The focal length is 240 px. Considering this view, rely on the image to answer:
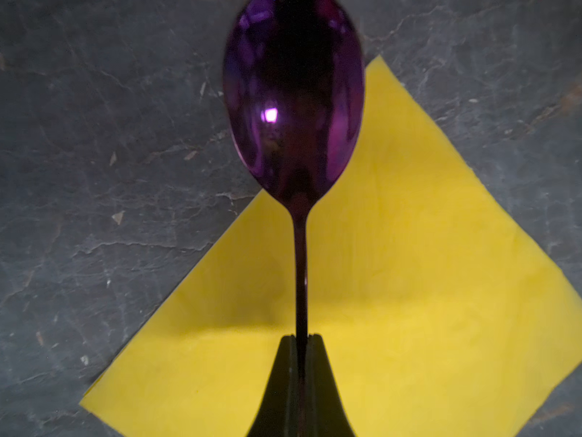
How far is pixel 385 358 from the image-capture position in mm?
129

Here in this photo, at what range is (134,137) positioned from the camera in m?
0.110

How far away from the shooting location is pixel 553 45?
0.112m

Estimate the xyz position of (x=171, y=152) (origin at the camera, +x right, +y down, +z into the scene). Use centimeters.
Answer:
(-5.4, -2.8, 11.1)

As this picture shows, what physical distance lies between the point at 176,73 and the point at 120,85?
0.078 feet

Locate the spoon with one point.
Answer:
(293, 94)

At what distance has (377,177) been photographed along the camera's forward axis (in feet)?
0.378

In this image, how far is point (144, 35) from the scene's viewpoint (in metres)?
0.104

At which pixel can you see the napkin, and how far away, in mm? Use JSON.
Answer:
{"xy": [418, 287], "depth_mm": 124}

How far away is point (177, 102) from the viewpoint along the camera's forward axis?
0.108 meters

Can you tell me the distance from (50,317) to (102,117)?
0.090m

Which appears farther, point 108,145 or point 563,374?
point 563,374

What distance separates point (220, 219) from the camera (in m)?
0.116

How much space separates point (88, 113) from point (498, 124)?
19.1 centimetres

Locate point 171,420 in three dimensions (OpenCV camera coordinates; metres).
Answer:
(-0.059, 0.094, 0.127)

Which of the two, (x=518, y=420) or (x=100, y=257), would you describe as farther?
(x=518, y=420)

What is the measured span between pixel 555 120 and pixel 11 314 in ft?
0.912

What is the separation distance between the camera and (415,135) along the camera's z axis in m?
0.114
